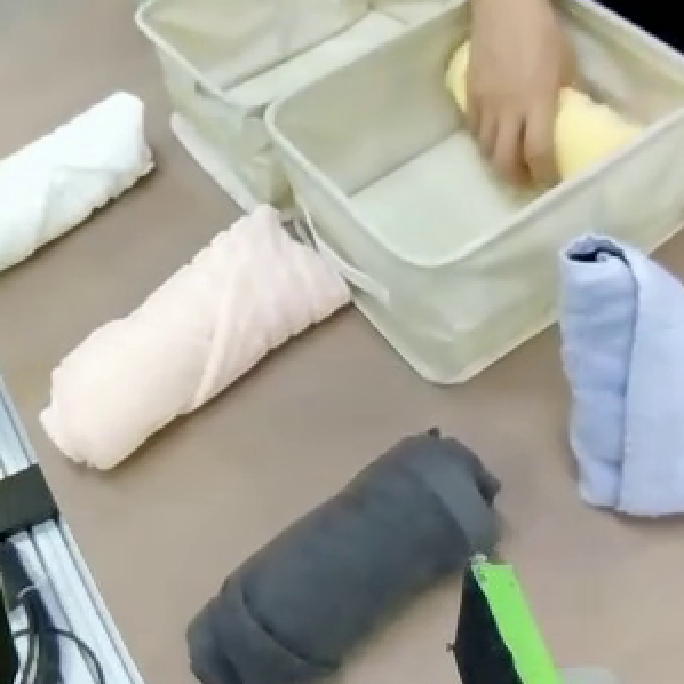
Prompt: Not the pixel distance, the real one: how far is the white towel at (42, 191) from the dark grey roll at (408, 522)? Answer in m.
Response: 0.464 m

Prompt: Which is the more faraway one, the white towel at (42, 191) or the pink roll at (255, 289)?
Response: the white towel

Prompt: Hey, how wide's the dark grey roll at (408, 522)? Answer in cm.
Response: 8.0 cm

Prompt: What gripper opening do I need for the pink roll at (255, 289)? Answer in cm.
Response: 8.8 cm

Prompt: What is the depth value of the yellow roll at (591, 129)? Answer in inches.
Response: 22.3 in

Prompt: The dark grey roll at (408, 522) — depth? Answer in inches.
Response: 18.2 in

